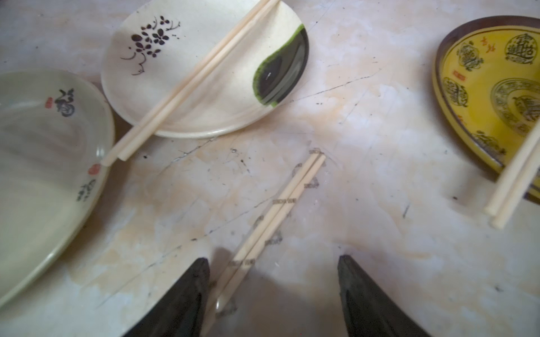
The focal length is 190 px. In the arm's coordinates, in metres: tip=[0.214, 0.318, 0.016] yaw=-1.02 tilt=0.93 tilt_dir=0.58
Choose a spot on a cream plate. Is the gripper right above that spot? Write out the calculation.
Cream plate: at (57, 124)
Going straight down, the gripper lands at: (273, 273)
Offset right in the image ~ -0.157 m
Offset up in the image ~ 0.086 m
Image right, in the arm's axes = (cos(yaw), sin(yaw)) = (cos(-1.02), sin(-1.02)) = (0.523, -0.852)
Image up, in the arm's axes = (-sin(yaw), cos(yaw)) = (0.852, 0.523)
Move = offset right * image right + offset up * image up = -0.157 * (0.523, -0.852) + 0.086 * (0.852, 0.523) = (-0.009, 0.179) m
New position = tip + move = (0.214, 0.318) + (-0.009, 0.179) = (0.205, 0.497) m
Length of the move = sqrt((-0.009)**2 + 0.179**2) = 0.179 m
Lined up (within 0.02 m)? 0.179 >= 0.02, so no
